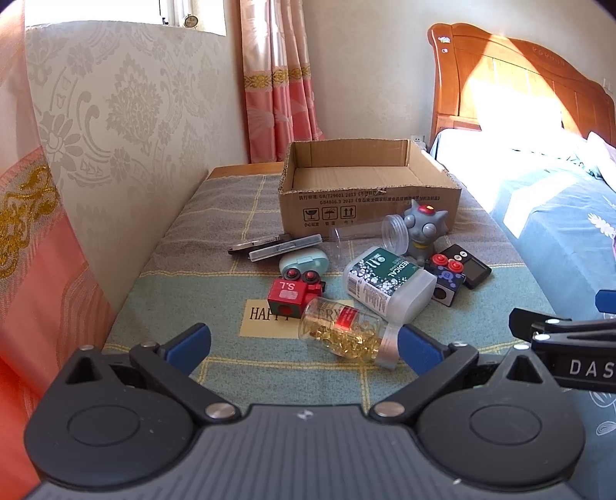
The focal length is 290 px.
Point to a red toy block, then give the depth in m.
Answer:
[294,291], 0.296 m

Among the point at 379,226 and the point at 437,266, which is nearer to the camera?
the point at 437,266

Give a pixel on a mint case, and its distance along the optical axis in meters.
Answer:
(303, 261), 0.341 meters

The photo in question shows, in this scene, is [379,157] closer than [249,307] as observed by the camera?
No

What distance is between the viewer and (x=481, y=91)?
1.122 metres

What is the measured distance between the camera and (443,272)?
0.302 m

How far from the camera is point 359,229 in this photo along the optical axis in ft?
1.283

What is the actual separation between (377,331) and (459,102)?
1514 millimetres

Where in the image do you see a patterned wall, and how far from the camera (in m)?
[123,126], 0.310 m

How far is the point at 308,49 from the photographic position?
3.999ft

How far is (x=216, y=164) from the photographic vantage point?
0.721 m

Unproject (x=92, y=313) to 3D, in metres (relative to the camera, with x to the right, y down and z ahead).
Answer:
(-0.245, 0.064, 0.262)

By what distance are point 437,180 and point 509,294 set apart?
222 millimetres

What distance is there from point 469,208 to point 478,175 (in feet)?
2.250

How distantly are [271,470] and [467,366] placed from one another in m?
0.069

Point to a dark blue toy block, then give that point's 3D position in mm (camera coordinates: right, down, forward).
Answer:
[446,278], at (160, 22, 295)

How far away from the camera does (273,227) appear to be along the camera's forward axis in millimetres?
440

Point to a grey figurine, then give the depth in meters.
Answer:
(423, 226), 0.328 meters

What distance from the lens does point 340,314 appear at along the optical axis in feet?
0.816

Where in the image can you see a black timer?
(467, 265)

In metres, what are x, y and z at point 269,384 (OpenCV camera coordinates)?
(-0.032, 0.115, 0.245)

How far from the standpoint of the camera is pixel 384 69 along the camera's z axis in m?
1.286
